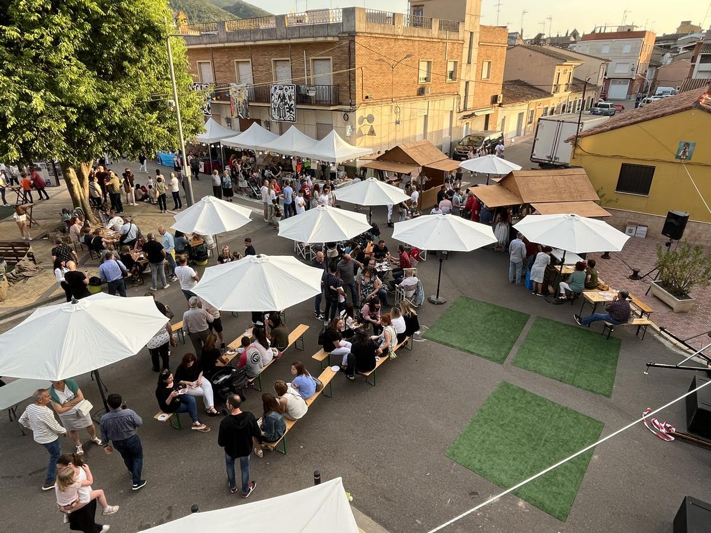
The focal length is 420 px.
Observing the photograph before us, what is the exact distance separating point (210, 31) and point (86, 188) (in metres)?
17.2

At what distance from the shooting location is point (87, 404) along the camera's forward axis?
6.52 m

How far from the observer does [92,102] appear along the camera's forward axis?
1227 centimetres

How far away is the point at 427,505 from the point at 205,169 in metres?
23.6

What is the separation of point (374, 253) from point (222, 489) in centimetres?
769

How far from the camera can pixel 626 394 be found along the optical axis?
8156 millimetres

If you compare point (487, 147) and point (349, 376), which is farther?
point (487, 147)

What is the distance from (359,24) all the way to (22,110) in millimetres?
15307

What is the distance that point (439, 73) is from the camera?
1089 inches

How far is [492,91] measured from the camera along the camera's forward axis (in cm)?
3450

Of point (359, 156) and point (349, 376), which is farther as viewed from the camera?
point (359, 156)

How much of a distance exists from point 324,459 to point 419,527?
1776 mm

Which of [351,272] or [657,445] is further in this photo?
[351,272]

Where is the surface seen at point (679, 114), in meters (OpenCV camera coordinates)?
(11.32, -5.33, 14.58)

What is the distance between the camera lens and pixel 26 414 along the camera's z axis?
18.9 ft

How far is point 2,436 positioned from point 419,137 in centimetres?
2587

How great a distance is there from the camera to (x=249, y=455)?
19.7 feet

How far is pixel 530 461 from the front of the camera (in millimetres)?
6641

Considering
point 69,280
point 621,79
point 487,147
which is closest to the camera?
point 69,280

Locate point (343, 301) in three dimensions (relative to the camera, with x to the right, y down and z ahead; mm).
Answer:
(-279, 851, 10062)

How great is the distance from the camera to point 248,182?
2203 cm

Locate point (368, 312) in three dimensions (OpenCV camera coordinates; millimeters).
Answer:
(290, 1059, 9492)

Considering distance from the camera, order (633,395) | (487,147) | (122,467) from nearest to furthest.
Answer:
(122,467)
(633,395)
(487,147)
